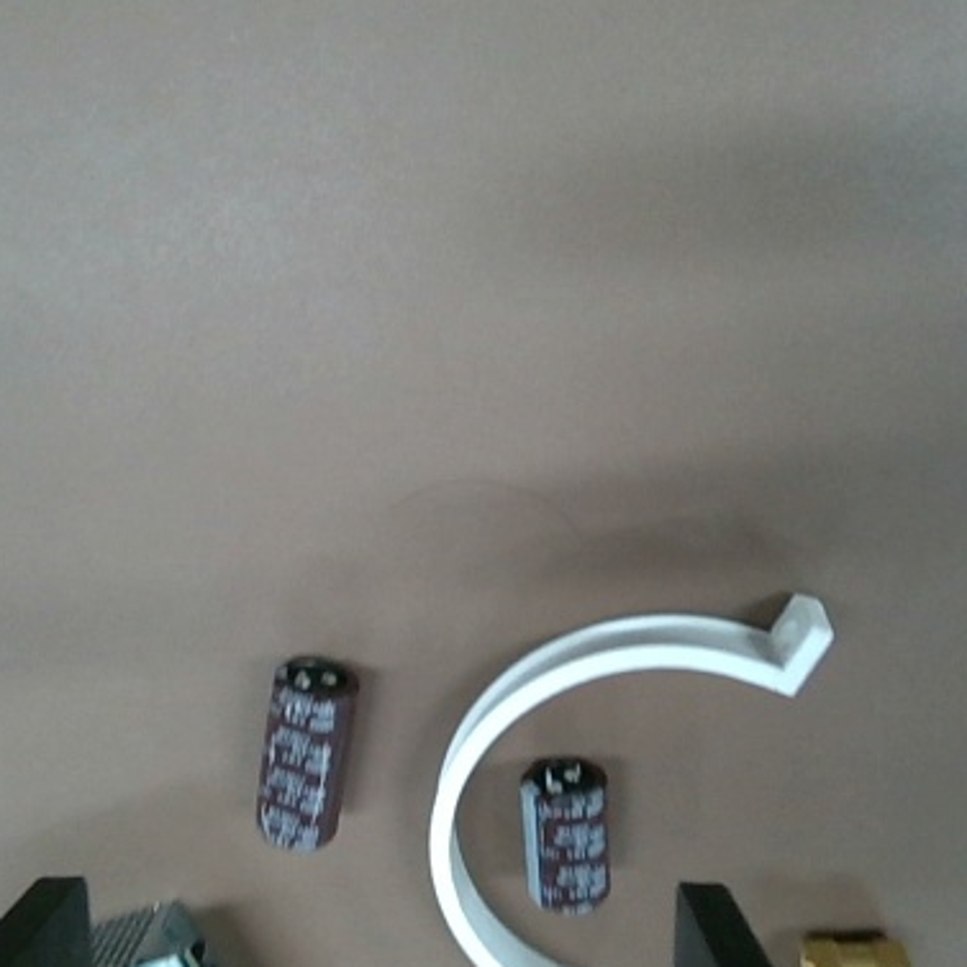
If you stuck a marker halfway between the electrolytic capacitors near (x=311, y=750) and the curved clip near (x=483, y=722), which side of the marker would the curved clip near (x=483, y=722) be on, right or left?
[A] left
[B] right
[B]
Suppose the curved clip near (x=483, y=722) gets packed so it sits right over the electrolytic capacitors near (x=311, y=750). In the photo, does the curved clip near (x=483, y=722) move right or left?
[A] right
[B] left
[B]
